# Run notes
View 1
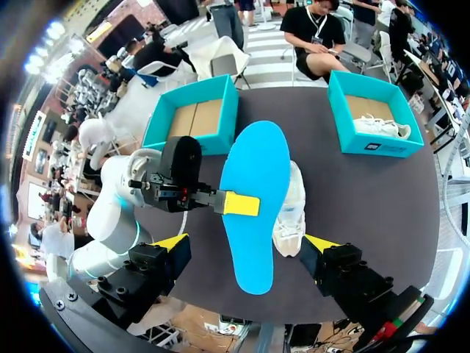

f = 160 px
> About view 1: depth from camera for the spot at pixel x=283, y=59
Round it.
163 cm
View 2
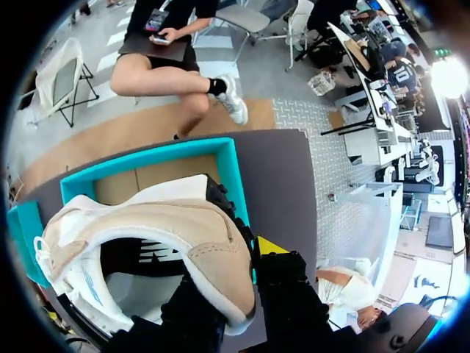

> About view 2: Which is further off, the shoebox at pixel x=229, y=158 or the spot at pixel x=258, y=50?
The spot at pixel x=258, y=50
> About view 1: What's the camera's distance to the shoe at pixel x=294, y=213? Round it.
35 cm
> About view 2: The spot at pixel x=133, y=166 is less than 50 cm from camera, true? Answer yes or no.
Yes
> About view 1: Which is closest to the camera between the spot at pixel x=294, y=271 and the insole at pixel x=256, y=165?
The insole at pixel x=256, y=165
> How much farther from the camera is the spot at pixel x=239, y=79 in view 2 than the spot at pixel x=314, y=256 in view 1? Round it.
113 cm
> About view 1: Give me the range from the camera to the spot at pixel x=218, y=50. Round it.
122 cm
